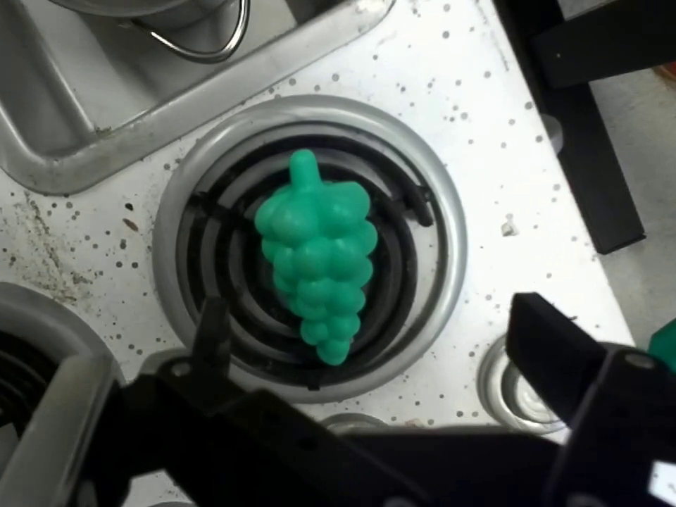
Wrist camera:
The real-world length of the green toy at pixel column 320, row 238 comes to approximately 81 mm.
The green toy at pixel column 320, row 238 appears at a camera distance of 184 mm.
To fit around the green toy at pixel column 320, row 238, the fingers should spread 39 mm.
